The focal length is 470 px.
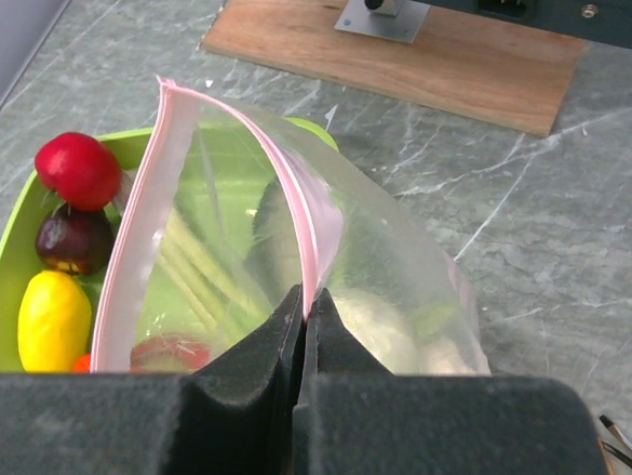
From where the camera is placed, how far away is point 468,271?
1.394 feet

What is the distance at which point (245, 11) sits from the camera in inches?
24.18

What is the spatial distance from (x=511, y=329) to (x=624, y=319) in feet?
0.294

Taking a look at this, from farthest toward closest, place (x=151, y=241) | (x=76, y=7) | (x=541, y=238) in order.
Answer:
(x=76, y=7), (x=541, y=238), (x=151, y=241)

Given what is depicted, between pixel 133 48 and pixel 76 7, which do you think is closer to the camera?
pixel 133 48

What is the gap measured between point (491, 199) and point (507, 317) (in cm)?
11.4

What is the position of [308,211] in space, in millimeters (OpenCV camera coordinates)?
(-2, -7, 127)

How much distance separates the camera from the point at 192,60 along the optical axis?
0.624m

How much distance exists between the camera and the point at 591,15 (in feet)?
0.692

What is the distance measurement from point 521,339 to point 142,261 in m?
0.331

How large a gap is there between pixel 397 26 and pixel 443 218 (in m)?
0.240

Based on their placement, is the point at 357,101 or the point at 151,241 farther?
the point at 357,101

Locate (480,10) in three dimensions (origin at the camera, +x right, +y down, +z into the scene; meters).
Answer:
(0.086, -0.119, 0.241)

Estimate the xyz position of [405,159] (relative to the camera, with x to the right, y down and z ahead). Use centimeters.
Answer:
(9.3, -8.1, 48.5)

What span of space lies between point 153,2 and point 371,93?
39.0cm

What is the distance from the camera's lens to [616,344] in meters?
0.372

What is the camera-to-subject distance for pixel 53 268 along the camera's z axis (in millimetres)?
497

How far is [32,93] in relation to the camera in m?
0.687

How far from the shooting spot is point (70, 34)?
71.6 centimetres

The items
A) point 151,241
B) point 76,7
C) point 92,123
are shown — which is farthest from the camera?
point 76,7

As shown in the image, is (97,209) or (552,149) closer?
(552,149)

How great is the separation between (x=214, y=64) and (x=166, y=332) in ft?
1.642

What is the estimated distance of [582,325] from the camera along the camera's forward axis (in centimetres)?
38.4
